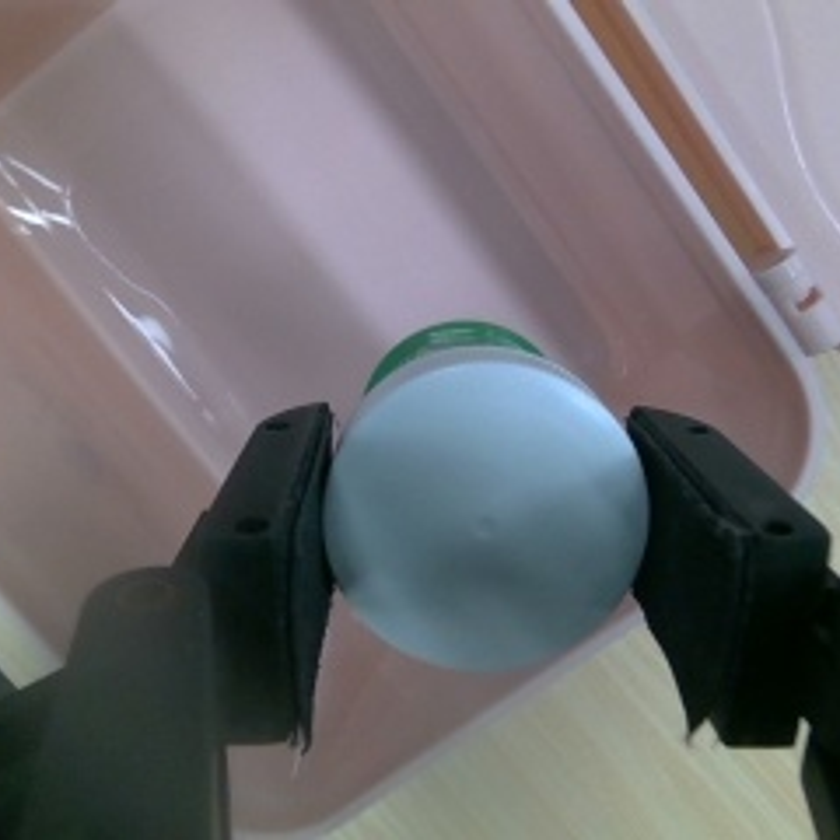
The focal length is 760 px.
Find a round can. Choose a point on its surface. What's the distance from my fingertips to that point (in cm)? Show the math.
Where the fingertips would meet: at (471, 463), depth ≈ 11.2 cm
Round can: at (477, 516), depth ≈ 8.8 cm
Ahead = object depth − fingertip depth = 8.8 − 11.2 = -2.4 cm
Right of the fingertips ≈ -0.1 cm
Down from the fingertips ≈ 0.5 cm
Distance = √(ahead² + right² + down²) = √((-2.4)² + (-0.1)² + 0.5²) = 2.5 cm
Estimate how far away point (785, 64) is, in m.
0.168
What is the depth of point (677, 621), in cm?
8.6
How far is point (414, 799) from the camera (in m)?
0.308
